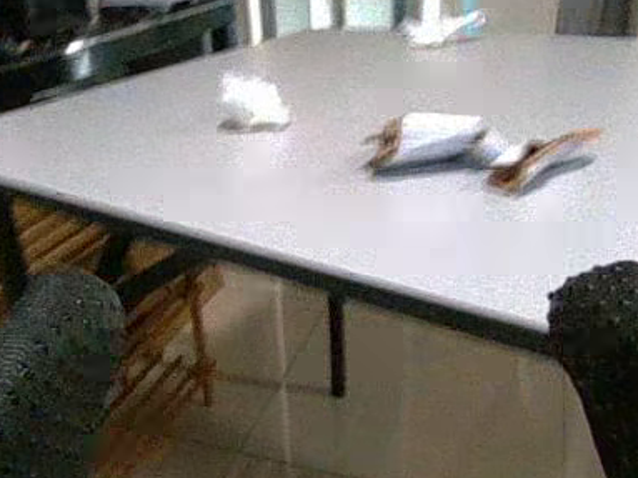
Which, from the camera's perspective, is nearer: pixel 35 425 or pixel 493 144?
pixel 35 425

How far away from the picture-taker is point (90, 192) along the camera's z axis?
48.6cm

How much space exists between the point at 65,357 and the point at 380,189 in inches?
15.24

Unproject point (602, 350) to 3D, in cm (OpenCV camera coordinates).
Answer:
(3.7, 1.5, 8.9)

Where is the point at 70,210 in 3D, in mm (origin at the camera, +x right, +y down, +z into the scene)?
(-179, -21, 484)

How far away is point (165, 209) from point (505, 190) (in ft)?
0.733

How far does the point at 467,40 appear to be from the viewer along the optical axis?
3.081 feet

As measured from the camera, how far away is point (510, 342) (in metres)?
0.311

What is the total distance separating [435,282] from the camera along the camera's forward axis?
1.131ft

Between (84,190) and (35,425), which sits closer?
(35,425)

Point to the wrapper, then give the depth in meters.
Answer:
(430, 140), 0.467 meters

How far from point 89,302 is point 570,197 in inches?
15.04

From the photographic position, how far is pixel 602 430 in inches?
3.58

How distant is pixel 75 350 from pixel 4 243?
0.636 m

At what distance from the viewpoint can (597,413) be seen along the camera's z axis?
0.302 ft

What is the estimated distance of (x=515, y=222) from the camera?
399 millimetres

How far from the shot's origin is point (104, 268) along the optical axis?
2.438 feet
